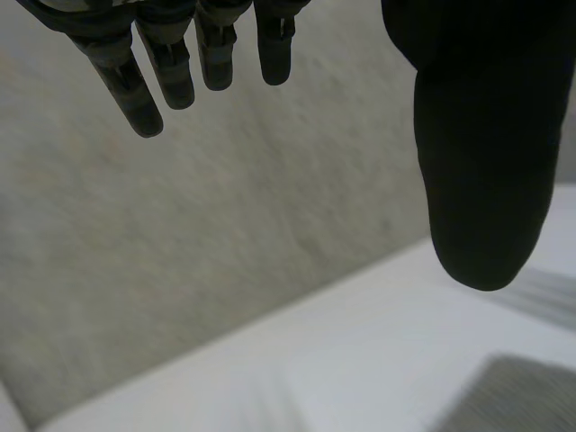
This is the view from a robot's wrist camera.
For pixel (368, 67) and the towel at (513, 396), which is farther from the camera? pixel (368, 67)
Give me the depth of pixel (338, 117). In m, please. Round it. around 0.73m
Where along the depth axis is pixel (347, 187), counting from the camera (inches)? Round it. around 30in
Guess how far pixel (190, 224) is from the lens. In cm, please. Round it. around 67cm
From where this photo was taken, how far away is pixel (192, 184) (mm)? around 666mm
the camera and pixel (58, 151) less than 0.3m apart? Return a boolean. false
